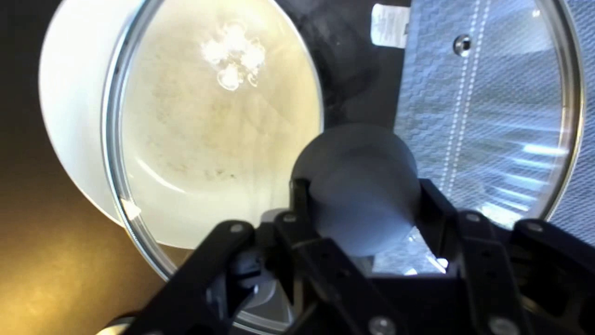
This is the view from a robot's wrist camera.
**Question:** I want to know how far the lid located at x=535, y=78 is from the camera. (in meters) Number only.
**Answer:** 0.318

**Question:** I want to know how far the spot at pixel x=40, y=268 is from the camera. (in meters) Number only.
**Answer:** 0.482

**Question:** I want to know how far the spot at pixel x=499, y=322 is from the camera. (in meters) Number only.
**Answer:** 0.071

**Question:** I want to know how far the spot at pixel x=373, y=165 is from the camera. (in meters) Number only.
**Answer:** 0.147

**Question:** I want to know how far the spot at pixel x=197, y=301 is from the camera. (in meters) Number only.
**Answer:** 0.085

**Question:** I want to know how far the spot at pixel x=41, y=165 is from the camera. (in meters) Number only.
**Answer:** 0.428

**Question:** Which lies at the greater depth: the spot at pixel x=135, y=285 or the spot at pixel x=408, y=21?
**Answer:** spot at pixel x=135, y=285

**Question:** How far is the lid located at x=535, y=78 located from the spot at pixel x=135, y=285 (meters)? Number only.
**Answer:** 0.527

